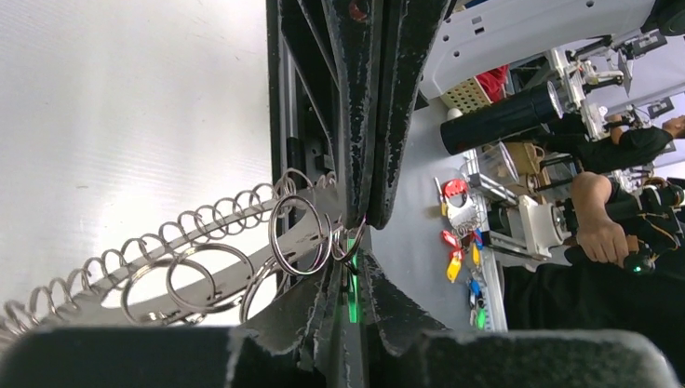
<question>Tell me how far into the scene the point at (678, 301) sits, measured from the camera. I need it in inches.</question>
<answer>32.3</answer>
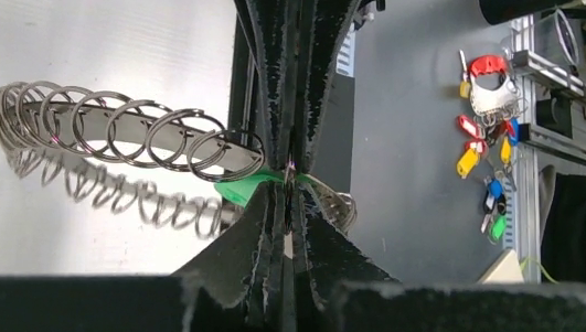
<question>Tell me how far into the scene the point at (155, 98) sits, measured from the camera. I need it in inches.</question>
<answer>15.3</answer>
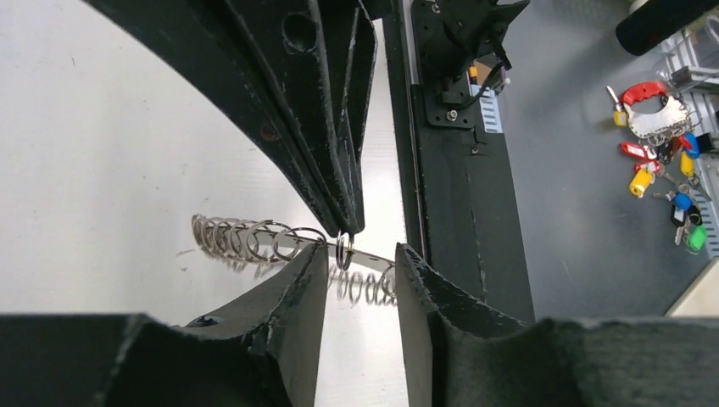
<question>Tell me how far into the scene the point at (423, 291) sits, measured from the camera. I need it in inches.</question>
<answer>3.7</answer>
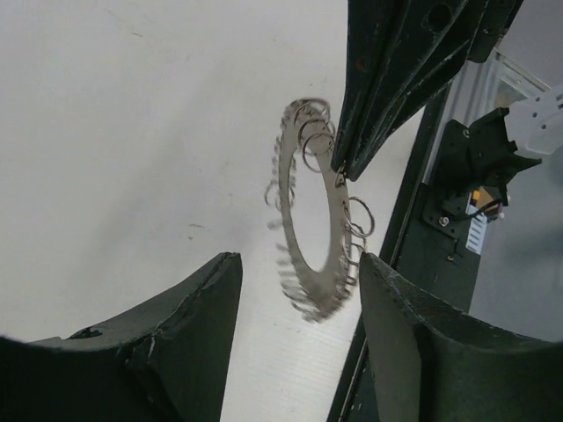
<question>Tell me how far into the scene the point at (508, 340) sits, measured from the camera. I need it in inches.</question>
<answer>2.4</answer>
